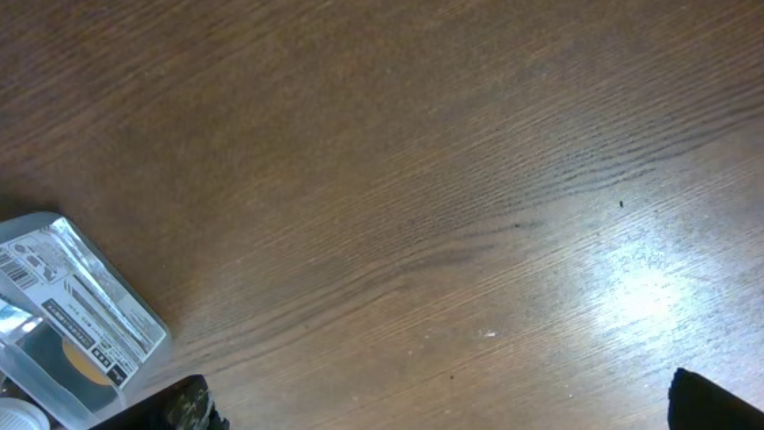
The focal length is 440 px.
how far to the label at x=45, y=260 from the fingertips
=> 9.4 inches
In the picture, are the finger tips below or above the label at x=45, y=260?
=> below
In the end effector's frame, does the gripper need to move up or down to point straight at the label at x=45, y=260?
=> down
